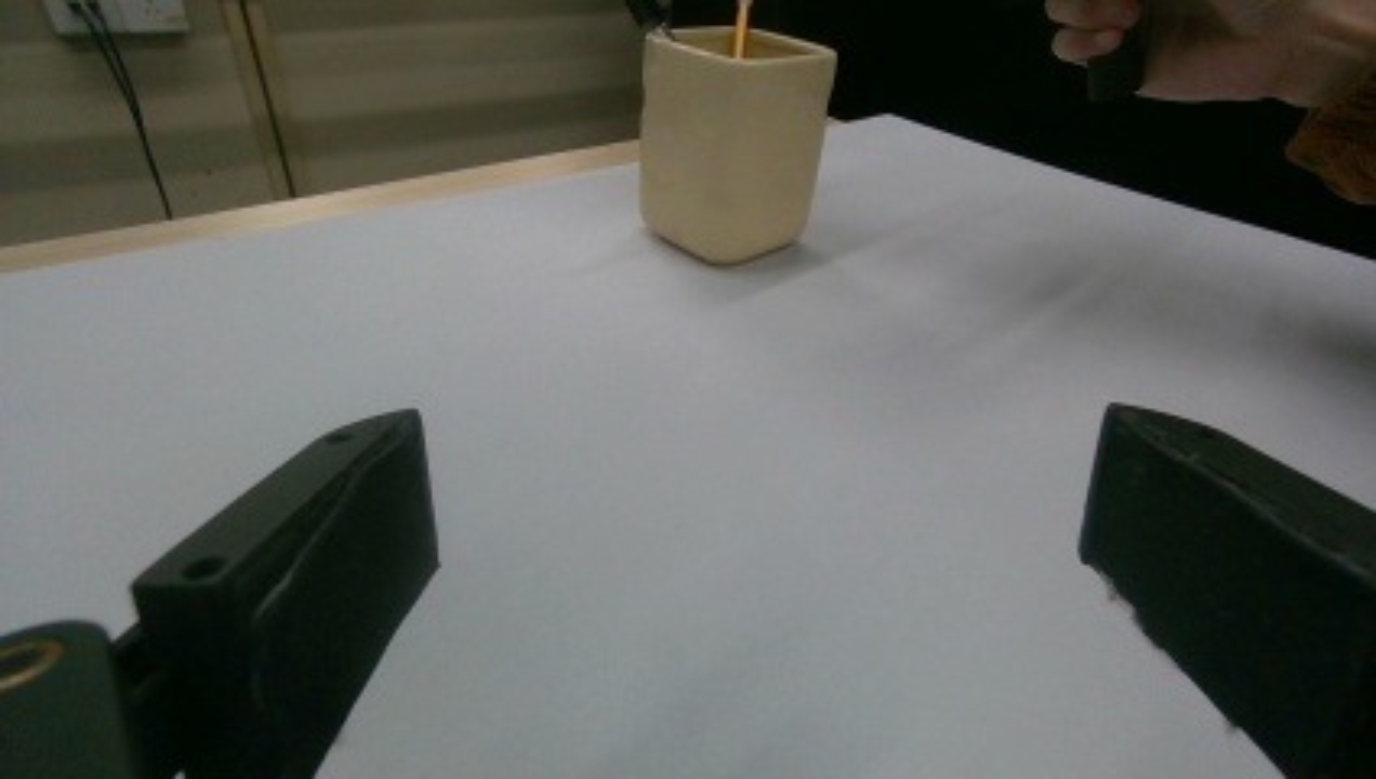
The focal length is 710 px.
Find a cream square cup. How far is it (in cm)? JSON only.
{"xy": [731, 115], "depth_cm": 34.6}
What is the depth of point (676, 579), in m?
0.22
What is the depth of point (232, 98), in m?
1.24
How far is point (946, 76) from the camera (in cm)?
106.6
